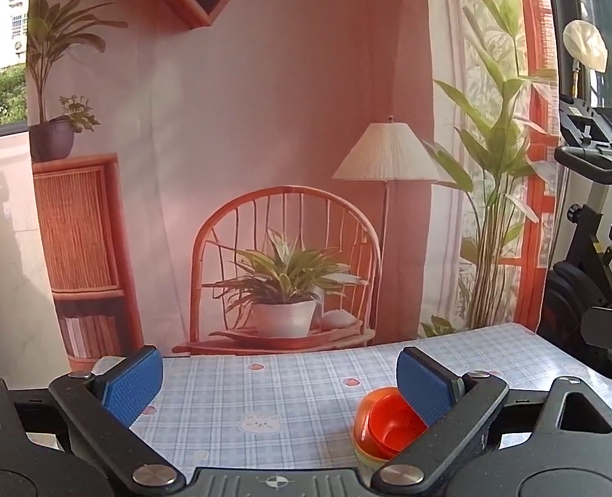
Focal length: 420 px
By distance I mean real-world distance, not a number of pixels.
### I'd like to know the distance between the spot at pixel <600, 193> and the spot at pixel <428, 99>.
I'd say 55.5 cm.

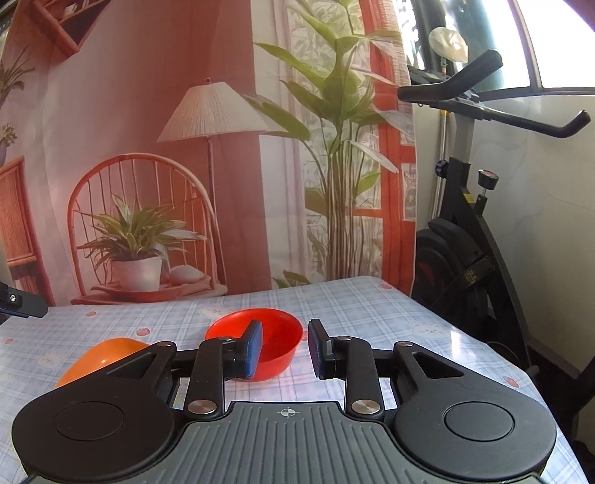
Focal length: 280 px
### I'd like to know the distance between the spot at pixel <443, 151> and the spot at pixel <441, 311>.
I'd say 65.7 cm.

